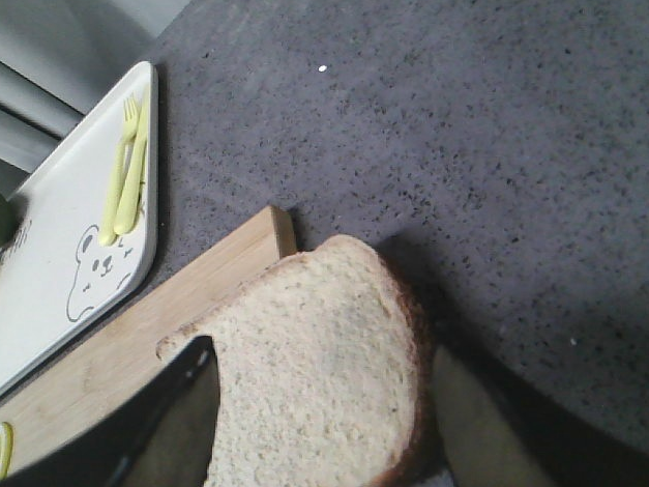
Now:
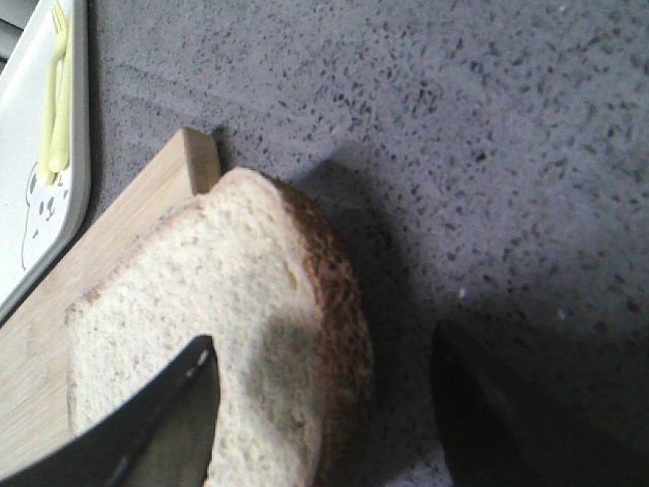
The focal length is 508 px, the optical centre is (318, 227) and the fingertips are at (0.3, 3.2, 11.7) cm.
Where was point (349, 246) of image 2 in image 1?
[418, 294]
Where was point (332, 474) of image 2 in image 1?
[422, 440]
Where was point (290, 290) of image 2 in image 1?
[385, 318]
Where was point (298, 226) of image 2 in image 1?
[391, 275]
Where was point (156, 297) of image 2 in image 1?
[260, 327]
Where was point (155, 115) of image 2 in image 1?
[230, 195]
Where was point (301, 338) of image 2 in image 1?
[395, 350]
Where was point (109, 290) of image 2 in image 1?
[209, 324]
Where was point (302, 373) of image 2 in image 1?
[397, 374]
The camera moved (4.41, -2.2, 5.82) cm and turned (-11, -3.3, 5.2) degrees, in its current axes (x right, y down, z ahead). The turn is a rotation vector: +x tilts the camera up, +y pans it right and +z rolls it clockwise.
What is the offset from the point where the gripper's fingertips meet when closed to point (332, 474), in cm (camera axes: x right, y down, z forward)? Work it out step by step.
Same point in image 1: (422, 440)
Lens distortion: small
Corrected for the turn = (422, 440) rotated by (11, 3.3, -5.2) degrees = (460, 324)
Disparity in y = 324 - 474 = -150 px
Pixels from centre = 324 - 227 = 97 px
Depth = (focal length × move down - pixels from centre × move ahead) / disparity = (508 × (-2.2) - 97 × 5.82) / (-150) = (-1117.6 - 564.54) / (-150) = -1682.14 / (-150) = 11.2 cm
Right of the camera = (x - centre x) × depth / focal length = (332 - 318) × 11.2 / 508 = 0.3 cm
Down from the camera = (y - centre y) × depth / focal length = (474 - 227) × 11.2 / 508 = 5.4 cm
Offset = (right, down, depth) - fingertips = (0.3, 5.4, 11.2) - (0.3, 3.2, 11.7) = (0.0, 2.2, -0.5) cm
Between the fingers? no
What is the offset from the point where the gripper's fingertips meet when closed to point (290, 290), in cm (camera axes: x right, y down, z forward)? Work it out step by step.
Same point in image 1: (385, 318)
Lens distortion: small
Corrected for the turn = (385, 318) rotated by (11, 3.3, -5.2) degrees = (417, 212)
Disparity in x = 417 - 290 = 127 px
Pixels from centre = 417 - 318 = 99 px
Depth = (focal length × move right - pixels from centre × move ahead) / disparity = (508 × 4.41 - 99 × 5.82) / 127 = (2240.28 - 576.18) / 127 = 1664.1 / 127 = 13.1 cm
Right of the camera = (x - centre x) × depth / focal length = (290 - 318) × 13.1 / 508 = -0.7 cm
Down from the camera = (y - centre y) × depth / focal length = (290 - 227) × 13.1 / 508 = 1.6 cm
Offset = (right, down, depth) - fingertips = (-0.7, 1.6, 13.1) - (0.3, 3.2, 11.7) = (-1.0, -1.6, 1.4) cm
Between the fingers? no
